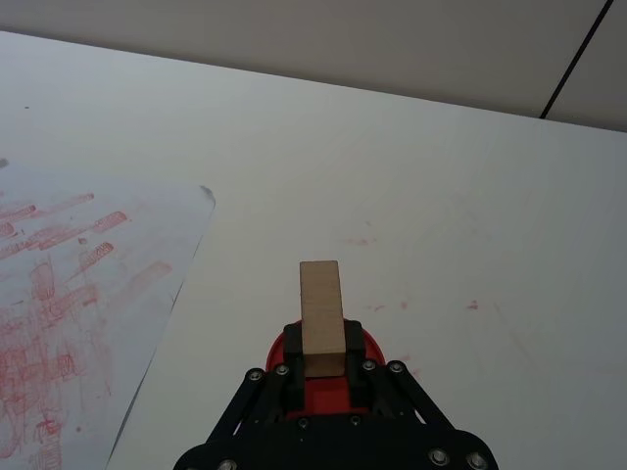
what depth is the stamp located at <322, 315> at
No need to be exact.
approximately 162 millimeters

For the log: distance between point <456, 19> and the stamp located at <322, 315>? No need to be exact.
approximately 272 millimeters

Estimate the distance from the camera to point <504, 87>. No need to be exact.
approximately 333 millimeters

What's the 3D distance point <306, 248> to point <504, 87>? No need to be exact.
approximately 231 millimeters

If I'm looking through this camera, how far away is point <306, 248>? No need to be exact.
approximately 259 millimeters

